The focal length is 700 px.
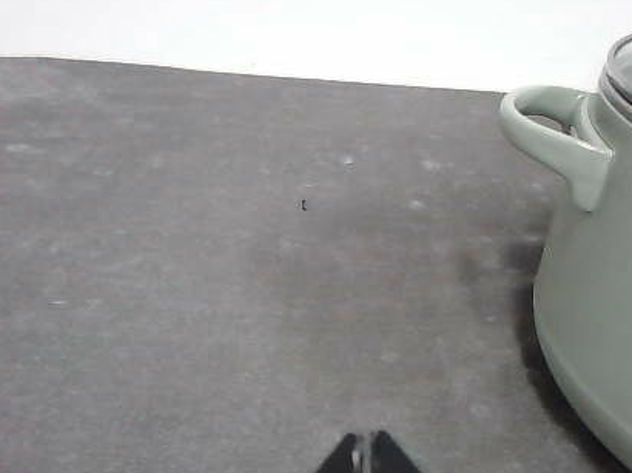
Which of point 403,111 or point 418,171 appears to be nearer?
point 418,171

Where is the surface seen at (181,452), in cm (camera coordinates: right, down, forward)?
(-5.3, 8.5, 27.7)

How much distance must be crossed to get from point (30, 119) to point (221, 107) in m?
0.15

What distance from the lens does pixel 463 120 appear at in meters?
0.64

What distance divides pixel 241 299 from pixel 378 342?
0.259ft

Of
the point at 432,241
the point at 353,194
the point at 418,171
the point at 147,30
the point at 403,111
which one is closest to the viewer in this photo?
the point at 432,241

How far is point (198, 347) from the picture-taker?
0.34m

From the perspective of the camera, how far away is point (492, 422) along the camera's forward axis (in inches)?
11.57

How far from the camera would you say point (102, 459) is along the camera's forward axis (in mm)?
273

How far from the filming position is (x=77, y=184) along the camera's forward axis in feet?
1.60

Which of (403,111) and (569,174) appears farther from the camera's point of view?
(403,111)

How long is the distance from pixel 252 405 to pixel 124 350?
7.2 centimetres

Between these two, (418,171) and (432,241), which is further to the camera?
(418,171)

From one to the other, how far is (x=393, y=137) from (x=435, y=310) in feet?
0.85

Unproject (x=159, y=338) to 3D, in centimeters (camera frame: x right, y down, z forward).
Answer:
(-7.5, 4.9, 34.2)

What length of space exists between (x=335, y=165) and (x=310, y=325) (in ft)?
0.68

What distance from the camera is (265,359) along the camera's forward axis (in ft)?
1.08

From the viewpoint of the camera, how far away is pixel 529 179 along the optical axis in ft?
1.74

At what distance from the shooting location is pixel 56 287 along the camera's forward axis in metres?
0.38

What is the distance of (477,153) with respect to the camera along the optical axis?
0.57m

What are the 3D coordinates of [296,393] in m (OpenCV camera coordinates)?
(-0.009, 0.070, 0.308)

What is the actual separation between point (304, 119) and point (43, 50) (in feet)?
0.94

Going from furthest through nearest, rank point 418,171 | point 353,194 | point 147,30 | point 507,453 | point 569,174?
1. point 147,30
2. point 418,171
3. point 353,194
4. point 507,453
5. point 569,174
